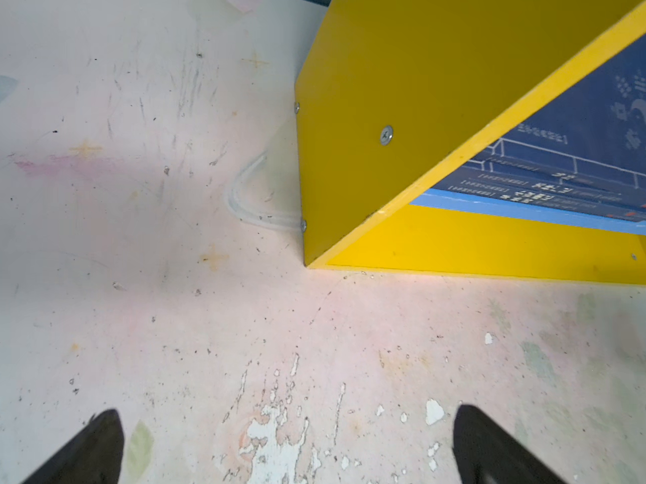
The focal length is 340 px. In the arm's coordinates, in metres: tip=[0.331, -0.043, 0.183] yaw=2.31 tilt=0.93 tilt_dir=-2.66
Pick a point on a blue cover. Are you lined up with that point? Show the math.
Blue cover: at (609, 137)
Going straight down, the gripper lands at: (205, 403)
Error right in the picture ~ 0.184 m
Error up in the picture ~ 0.126 m
Picture right, in the arm's axes = (cos(yaw), sin(yaw)) = (cos(2.31), sin(2.31)) = (-0.674, 0.739)
Picture up, in the arm's axes = (-sin(yaw), cos(yaw)) = (-0.739, -0.674)
Move = error right * picture right + error up * picture up = 0.184 * (-0.674, 0.739) + 0.126 * (-0.739, -0.674) = (-0.217, 0.051) m
New position = tip + move = (0.331, -0.043) + (-0.217, 0.051) = (0.114, 0.008) m
Length of the move = sqrt((-0.217)**2 + 0.051**2) = 0.223 m
Lined up (within 0.02 m)? 0.223 >= 0.02, so no
